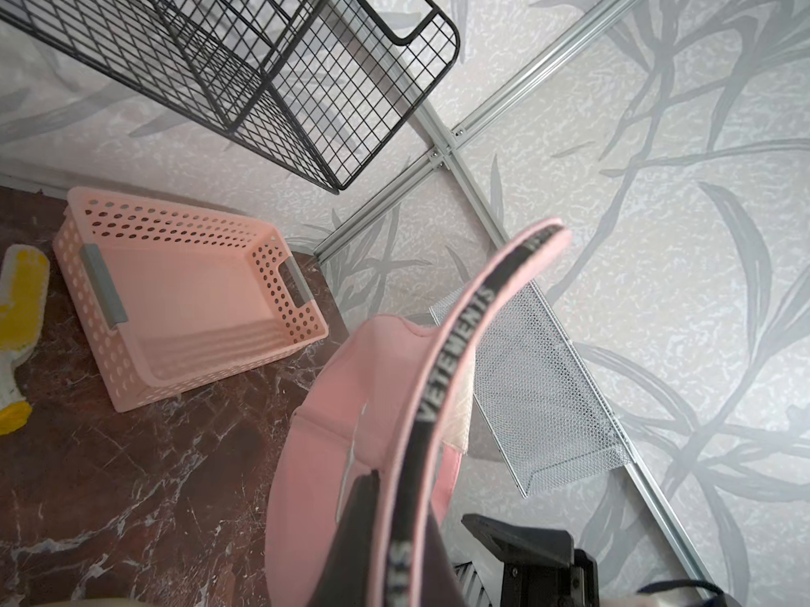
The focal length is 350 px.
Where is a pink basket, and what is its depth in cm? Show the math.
Location: (187, 285)
Endpoints: (77, 311), (280, 234)
Span in pixels = √((280 − 77)² + (311 − 234)²) = 217 px
Actual span ≈ 30.2 cm
Depth = focal length × actual span / span in pixels = 350 × 30.2 / 217 = 48.7 cm
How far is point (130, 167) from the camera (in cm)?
45.7
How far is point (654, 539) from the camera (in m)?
0.587
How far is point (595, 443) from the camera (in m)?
0.596
